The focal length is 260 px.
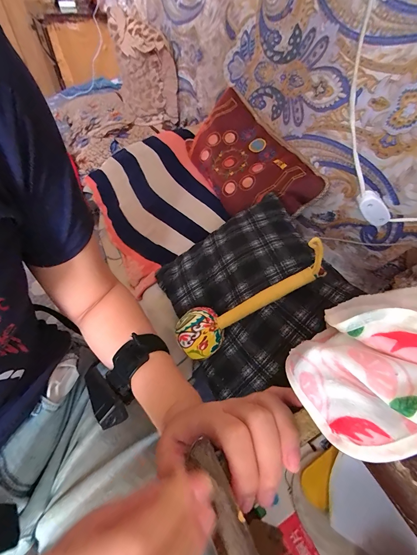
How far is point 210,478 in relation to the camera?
147 mm

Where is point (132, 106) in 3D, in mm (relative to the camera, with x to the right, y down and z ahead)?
(-297, -666, 1026)

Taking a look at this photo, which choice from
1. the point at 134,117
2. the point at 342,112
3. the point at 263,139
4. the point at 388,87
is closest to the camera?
the point at 388,87

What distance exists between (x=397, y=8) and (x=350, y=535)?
2.054ft

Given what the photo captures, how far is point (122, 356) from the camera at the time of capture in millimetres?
306

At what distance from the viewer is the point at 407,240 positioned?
43.4cm

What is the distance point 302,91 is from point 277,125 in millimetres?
85

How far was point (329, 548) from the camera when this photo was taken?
20.2 centimetres

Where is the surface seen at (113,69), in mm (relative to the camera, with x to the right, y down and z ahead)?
(-504, -1106, 1399)

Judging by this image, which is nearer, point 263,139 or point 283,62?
point 283,62

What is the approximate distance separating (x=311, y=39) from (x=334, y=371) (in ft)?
2.01

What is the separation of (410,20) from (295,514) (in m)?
0.61

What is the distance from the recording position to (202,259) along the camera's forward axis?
1.621ft

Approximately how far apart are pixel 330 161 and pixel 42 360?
573mm

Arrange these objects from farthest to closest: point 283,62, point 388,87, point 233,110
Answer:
point 233,110
point 283,62
point 388,87

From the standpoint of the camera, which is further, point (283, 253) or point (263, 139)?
point (263, 139)

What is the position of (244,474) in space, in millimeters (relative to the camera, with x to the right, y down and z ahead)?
(21, 117, 156)

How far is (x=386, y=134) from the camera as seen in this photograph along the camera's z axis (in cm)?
41.0

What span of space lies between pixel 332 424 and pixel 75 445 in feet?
0.97

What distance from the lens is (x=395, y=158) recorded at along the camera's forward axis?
0.41m

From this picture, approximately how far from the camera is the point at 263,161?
59.9 centimetres

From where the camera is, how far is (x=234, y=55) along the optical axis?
662 millimetres
